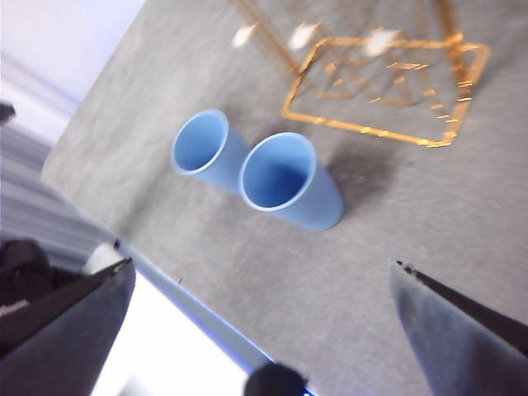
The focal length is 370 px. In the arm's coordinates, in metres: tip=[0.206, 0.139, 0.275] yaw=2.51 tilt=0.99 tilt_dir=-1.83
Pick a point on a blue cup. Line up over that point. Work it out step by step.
Blue cup: at (195, 157)
Going straight down, the gripper lands at: (408, 356)
Error right in the picture ≈ -0.207 m
Error up in the picture ≈ 0.237 m
Picture right, in the arm's axes = (cos(yaw), sin(yaw)) = (cos(2.51), sin(2.51)) = (-0.807, 0.590)
Picture up, in the arm's axes = (-sin(yaw), cos(yaw)) = (-0.590, -0.807)
Move = error right × picture right + error up × picture up = -0.207 × (-0.807, 0.590) + 0.237 × (-0.590, -0.807) = (0.027, -0.313) m
New position = tip + move = (0.206, 0.139) + (0.027, -0.313) = (0.233, -0.174) m
Distance to move = √(0.027² + (-0.313)²) = 0.314 m
Already lined up (within 0.02 m)? 0.314 ≥ 0.02, so no
